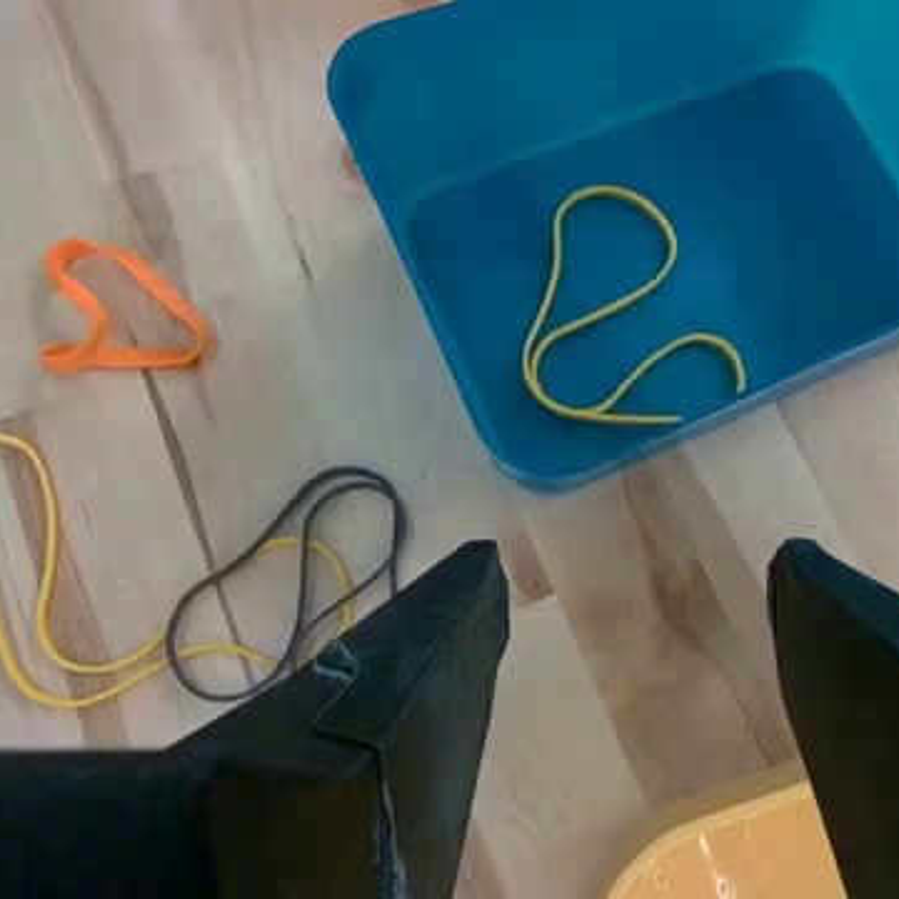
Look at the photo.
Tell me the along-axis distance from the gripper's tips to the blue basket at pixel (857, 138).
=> approximately 8.2 in
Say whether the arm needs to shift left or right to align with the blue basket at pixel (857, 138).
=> right
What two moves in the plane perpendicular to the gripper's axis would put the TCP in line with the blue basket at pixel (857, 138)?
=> 3.5 in right, 2.2 in up
